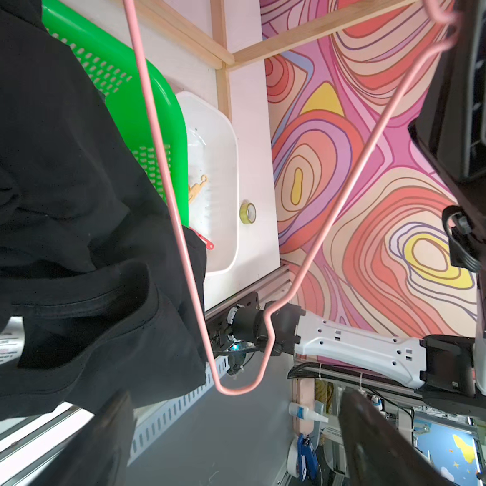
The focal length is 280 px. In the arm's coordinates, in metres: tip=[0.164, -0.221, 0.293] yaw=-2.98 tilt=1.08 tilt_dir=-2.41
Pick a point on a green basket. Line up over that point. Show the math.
Green basket: pixel (105, 58)
Going straight down, the gripper lands at: (22, 333)
Gap right in the picture ≈ 0.073 m
Gap up in the picture ≈ 0.221 m
Picture right, in the arm's axes = (cos(yaw), sin(yaw)) = (cos(-2.98), sin(-2.98)) = (-0.987, -0.161)
Picture up, in the arm's axes = (-sin(yaw), cos(yaw)) = (0.161, -0.987)
Move = gap right × picture right + gap up × picture up = 0.073 × (-0.987, -0.161) + 0.221 × (0.161, -0.987) = (-0.036, -0.230) m
Goal = tip + move = (0.164, -0.221) + (-0.036, -0.230) = (0.128, -0.451) m
Length of the move = √((-0.036)² + (-0.230)²) = 0.233 m
Already lined up (within 0.02 m)? 0.233 ≥ 0.02, so no
